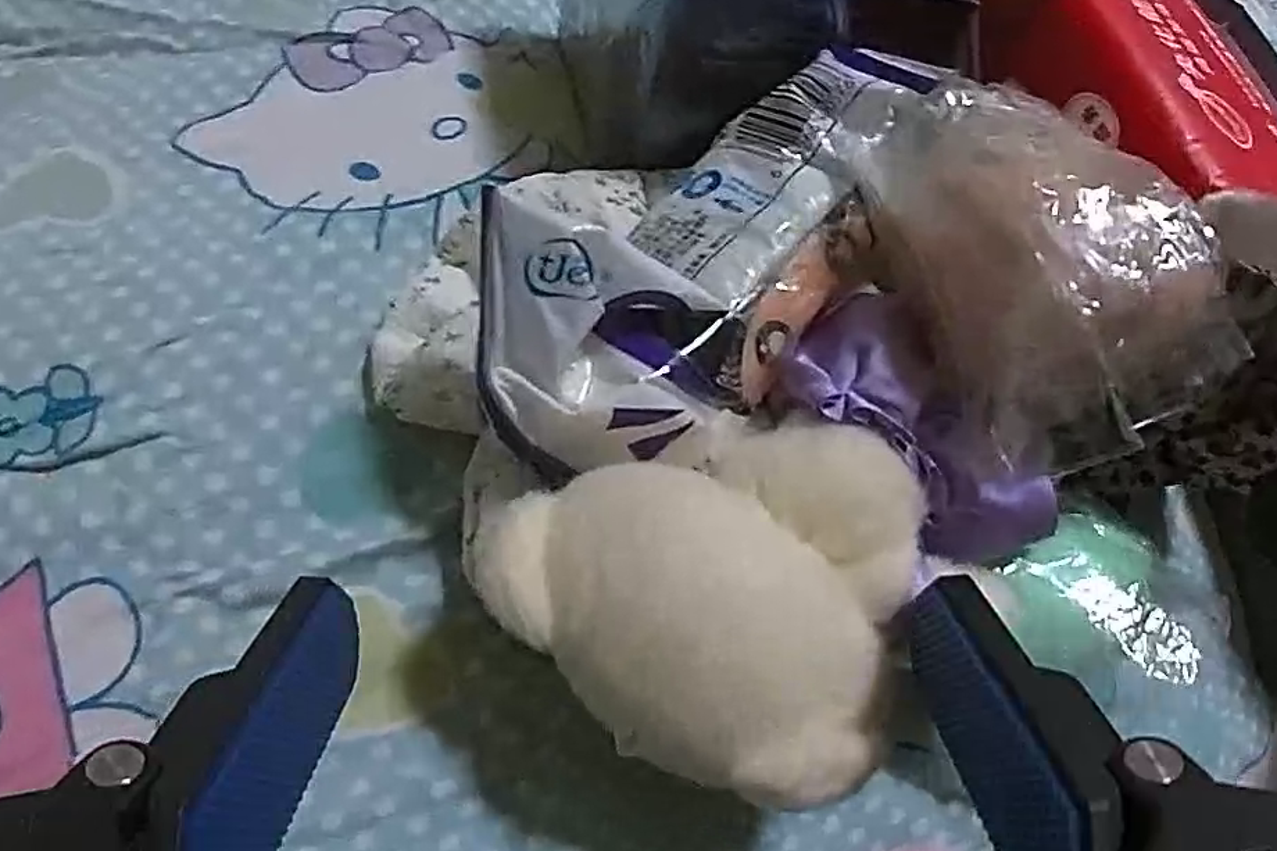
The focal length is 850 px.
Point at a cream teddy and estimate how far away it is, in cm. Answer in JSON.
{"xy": [714, 607], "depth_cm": 10.8}
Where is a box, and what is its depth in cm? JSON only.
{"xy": [1083, 18], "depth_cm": 15.2}
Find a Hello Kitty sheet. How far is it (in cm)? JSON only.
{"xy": [27, 63], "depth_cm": 16.0}
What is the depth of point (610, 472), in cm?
12.0
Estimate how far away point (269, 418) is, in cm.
14.2
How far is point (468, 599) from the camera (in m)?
0.140
